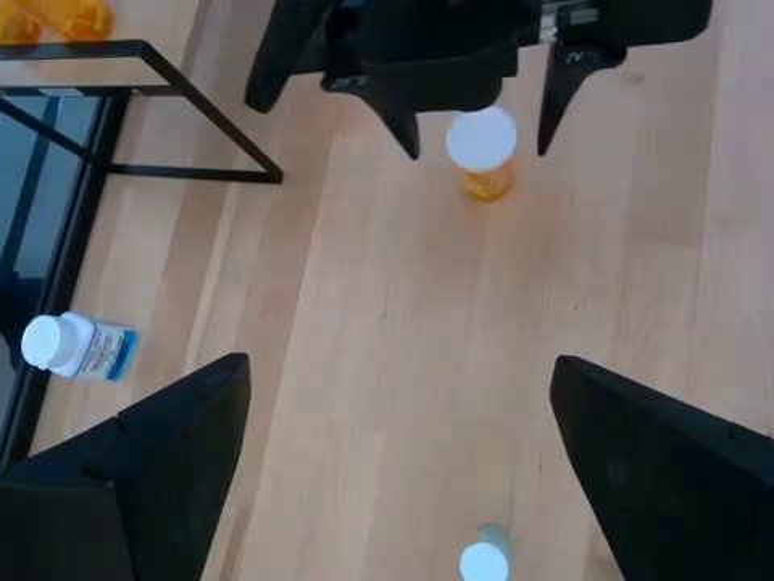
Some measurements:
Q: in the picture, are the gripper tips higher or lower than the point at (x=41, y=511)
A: higher
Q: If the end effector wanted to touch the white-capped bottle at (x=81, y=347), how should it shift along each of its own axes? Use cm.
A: left 23.0 centimeters, then down 12.7 centimeters, then forward 28.1 centimeters
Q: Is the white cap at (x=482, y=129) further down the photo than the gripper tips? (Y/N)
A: N
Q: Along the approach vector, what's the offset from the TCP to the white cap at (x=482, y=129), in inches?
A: 10.3 inches
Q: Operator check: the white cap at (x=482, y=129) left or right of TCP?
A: right
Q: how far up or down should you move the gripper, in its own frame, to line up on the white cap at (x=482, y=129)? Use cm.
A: up 4.1 centimeters
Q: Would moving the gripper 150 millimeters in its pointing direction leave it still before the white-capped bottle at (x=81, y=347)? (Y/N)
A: Y
